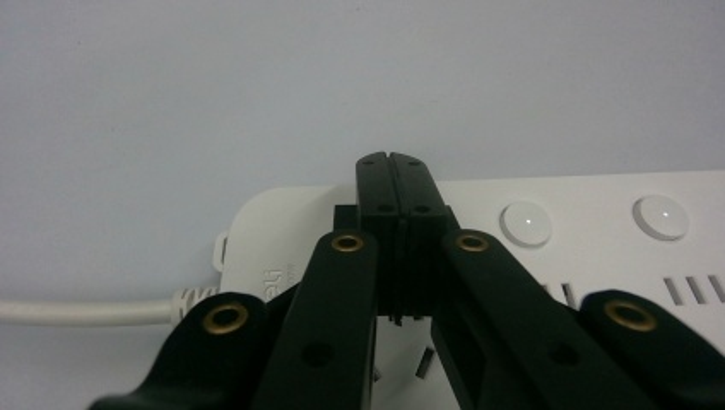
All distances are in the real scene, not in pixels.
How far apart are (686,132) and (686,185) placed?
7.3cm

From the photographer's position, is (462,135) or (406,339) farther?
(462,135)

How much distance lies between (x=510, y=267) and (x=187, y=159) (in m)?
0.14

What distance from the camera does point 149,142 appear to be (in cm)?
16.4

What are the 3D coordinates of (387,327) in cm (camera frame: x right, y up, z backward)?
(0.6, -2.9, -8.6)

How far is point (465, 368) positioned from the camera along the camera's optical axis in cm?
6.8

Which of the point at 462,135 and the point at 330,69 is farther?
the point at 330,69

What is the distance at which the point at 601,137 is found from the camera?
0.17 meters

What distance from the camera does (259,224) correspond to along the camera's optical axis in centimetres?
11.0

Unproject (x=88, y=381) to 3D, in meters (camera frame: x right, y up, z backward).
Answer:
(-0.086, -0.056, -0.116)

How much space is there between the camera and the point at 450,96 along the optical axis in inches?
7.04

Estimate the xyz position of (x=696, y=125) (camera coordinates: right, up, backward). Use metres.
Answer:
(0.156, 0.037, -0.170)

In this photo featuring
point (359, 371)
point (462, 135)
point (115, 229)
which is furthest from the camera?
point (462, 135)

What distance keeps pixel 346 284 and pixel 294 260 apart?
4.3 centimetres

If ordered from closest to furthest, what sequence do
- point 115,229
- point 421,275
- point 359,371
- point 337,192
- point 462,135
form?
point 359,371, point 421,275, point 337,192, point 115,229, point 462,135

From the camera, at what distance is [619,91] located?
181 mm

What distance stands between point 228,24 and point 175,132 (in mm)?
80

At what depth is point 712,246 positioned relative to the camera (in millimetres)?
107

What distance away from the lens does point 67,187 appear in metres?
0.15

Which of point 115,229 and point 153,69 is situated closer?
point 115,229

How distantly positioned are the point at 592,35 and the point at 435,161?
0.13 meters

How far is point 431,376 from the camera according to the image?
0.09 m

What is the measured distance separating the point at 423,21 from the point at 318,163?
11.2 centimetres
